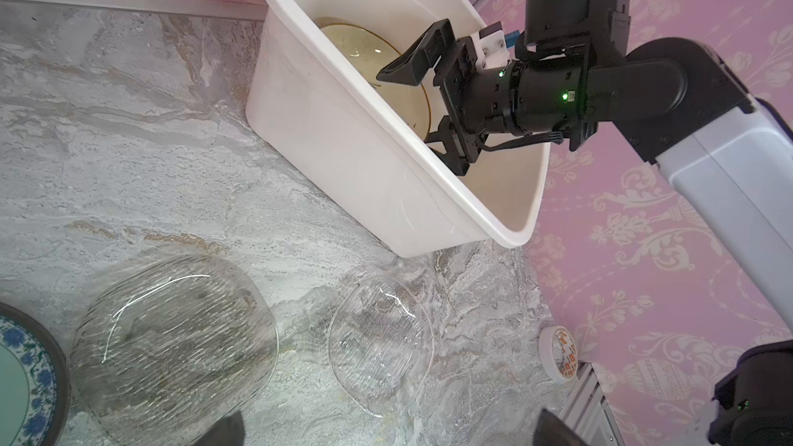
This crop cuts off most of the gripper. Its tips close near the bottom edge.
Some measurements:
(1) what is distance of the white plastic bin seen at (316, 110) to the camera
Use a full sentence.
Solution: Judging by eye, the white plastic bin seen at (316, 110) is 0.303 metres from the camera.
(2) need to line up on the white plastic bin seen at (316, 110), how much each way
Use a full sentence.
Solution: To line the gripper up with the white plastic bin seen at (316, 110), it should move 0.063 metres to the left and 0.055 metres up.
